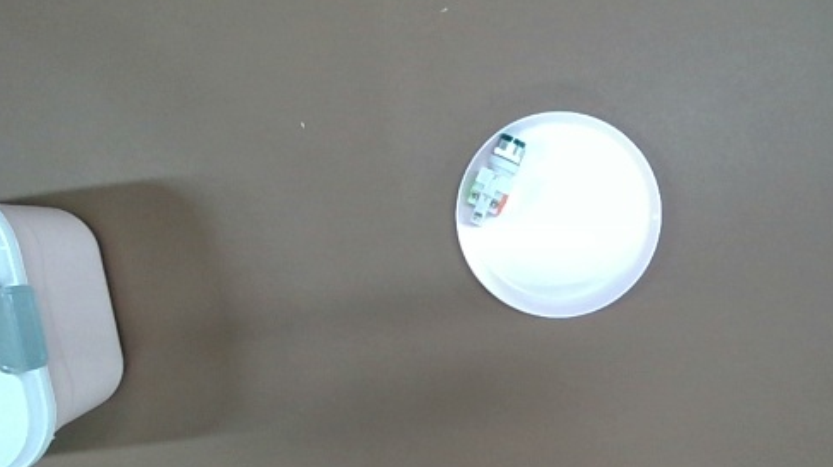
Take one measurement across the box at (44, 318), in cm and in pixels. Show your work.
Physical size ≈ 21.2 cm
Edges: (44, 207), (44, 452)
Size in pixels = 452 - 207 = 245 px
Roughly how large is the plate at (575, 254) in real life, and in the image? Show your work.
Physical size ≈ 18.7 cm
Edges: (558, 112), (558, 319)
Size in pixels = 319 - 112 = 207 px
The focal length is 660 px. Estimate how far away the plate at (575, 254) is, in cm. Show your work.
Distance from the camera = focal length * physical size / size in pixels = 660 * 18.7 / 207 = 59.6 cm
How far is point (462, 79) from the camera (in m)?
0.601
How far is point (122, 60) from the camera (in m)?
0.617
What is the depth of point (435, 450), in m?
0.650
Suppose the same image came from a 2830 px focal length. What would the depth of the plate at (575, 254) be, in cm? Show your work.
Distance from the camera = focal length * physical size / size in pixels = 2830 * 18.7 / 207 = 255.7 cm
